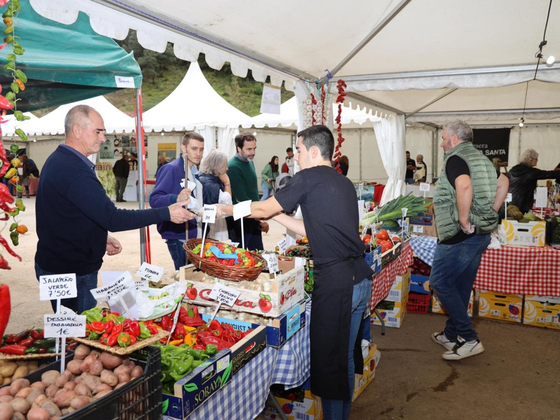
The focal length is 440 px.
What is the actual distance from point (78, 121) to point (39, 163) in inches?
831

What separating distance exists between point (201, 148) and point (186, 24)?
0.98m

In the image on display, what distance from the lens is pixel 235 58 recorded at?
397cm

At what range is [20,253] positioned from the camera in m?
7.90

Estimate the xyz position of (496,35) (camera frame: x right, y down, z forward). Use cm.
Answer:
(208, -167, 421)

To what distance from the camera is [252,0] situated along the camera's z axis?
3.28 m

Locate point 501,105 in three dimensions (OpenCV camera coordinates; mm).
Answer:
(4495, -2124, 8917)

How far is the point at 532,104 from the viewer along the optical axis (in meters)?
8.81

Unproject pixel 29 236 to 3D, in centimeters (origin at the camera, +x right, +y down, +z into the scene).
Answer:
(-532, 57, 935)

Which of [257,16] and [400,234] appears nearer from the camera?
[257,16]

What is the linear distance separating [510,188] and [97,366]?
6.40 metres

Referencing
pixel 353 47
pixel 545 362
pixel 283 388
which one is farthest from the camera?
pixel 353 47

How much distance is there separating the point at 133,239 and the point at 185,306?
723cm

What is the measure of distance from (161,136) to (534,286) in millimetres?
15263

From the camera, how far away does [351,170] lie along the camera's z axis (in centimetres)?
1717

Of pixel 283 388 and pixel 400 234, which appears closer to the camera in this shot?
pixel 283 388

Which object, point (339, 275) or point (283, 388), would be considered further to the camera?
point (283, 388)

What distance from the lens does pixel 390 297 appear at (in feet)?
15.2

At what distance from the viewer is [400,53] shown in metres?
4.67

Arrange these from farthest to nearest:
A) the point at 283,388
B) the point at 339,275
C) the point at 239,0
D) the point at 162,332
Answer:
the point at 239,0, the point at 283,388, the point at 339,275, the point at 162,332

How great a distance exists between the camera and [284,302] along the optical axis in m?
2.37

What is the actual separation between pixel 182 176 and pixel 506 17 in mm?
3233

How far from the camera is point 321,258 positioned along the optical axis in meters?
2.28
